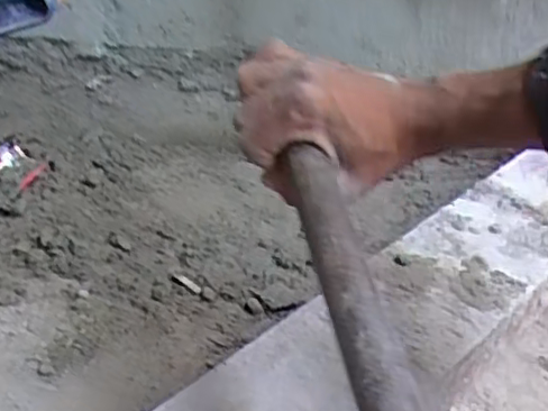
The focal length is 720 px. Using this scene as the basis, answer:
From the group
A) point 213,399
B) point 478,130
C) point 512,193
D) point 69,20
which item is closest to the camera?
point 478,130

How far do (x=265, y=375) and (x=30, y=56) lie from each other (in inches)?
23.26

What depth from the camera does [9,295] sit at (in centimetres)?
69.6

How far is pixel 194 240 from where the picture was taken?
79.1 centimetres

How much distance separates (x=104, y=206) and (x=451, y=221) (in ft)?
1.303

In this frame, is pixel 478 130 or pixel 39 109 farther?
pixel 39 109

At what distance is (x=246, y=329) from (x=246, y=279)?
2.65 inches

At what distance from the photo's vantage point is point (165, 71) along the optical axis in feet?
3.023

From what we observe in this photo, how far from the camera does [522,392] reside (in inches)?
25.00

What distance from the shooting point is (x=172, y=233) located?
79.9 cm

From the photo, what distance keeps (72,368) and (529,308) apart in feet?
1.292

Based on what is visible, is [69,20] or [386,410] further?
[69,20]

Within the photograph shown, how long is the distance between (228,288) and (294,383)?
0.231 metres

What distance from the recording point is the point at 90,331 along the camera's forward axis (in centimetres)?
66.0

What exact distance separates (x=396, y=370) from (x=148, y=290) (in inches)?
16.63

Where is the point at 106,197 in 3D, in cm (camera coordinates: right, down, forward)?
(-19.8, -1.0, 84.8)

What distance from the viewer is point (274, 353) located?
52.0cm

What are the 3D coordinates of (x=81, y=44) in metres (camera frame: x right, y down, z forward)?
(-0.240, -0.201, 0.898)

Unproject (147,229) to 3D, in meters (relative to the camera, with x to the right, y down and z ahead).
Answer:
(-0.140, 0.027, 0.800)

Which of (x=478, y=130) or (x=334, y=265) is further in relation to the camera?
(x=478, y=130)

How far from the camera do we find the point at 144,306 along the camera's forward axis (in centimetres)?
69.5

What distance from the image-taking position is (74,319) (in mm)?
673

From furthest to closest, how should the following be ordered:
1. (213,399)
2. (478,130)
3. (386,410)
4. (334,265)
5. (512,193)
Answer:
(512,193) > (213,399) > (478,130) > (334,265) > (386,410)
